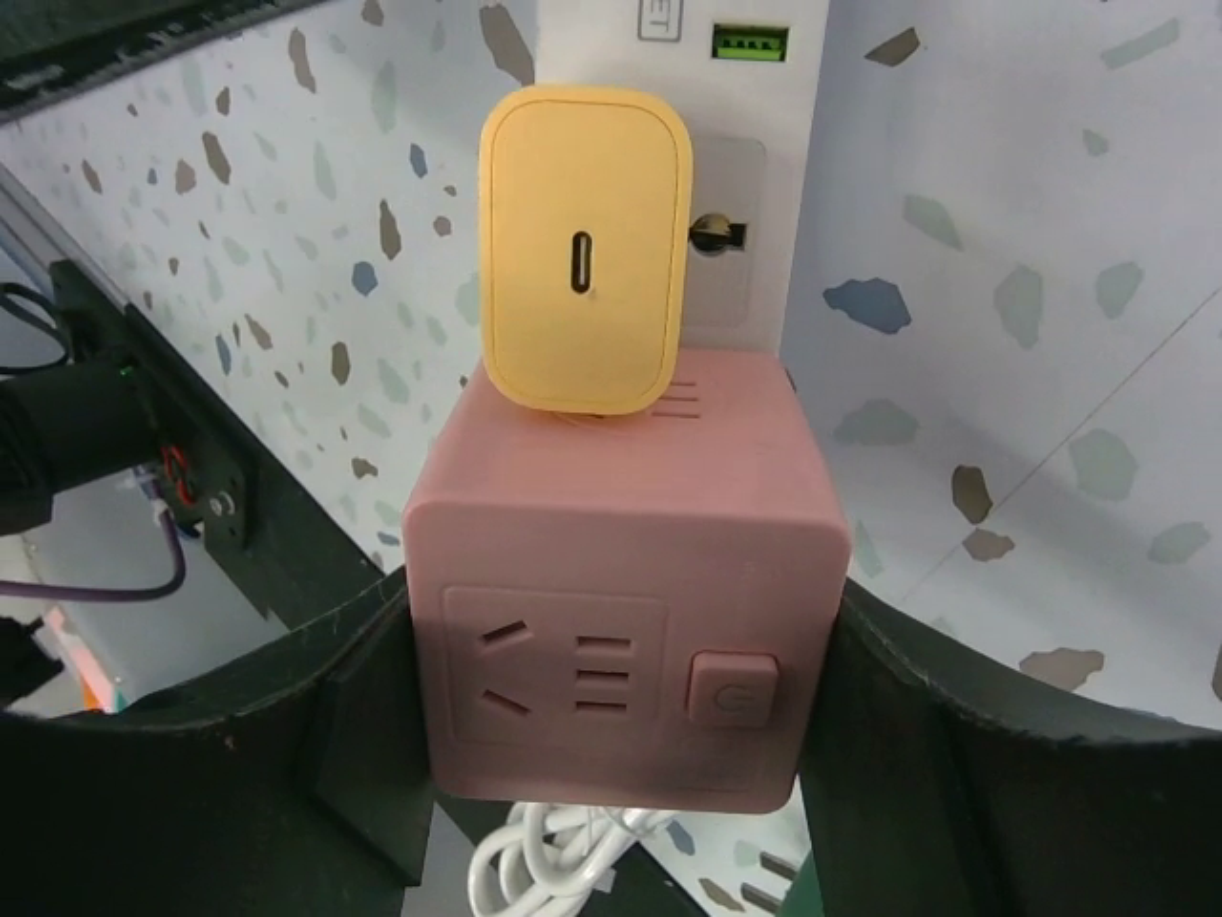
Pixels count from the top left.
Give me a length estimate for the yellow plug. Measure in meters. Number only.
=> 0.044
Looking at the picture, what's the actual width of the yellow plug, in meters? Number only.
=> 0.029
